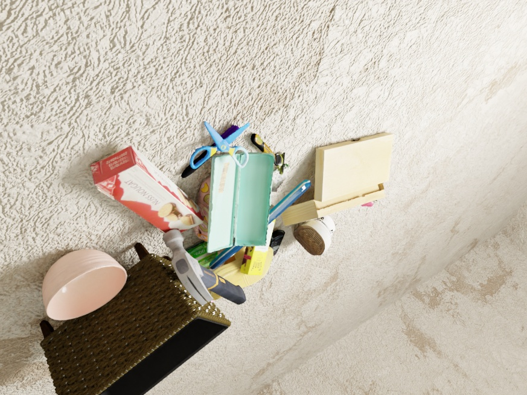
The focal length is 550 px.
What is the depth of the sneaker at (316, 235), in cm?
142.3
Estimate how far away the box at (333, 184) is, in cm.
132.6
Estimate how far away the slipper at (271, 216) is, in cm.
118.6
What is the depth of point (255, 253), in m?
1.273
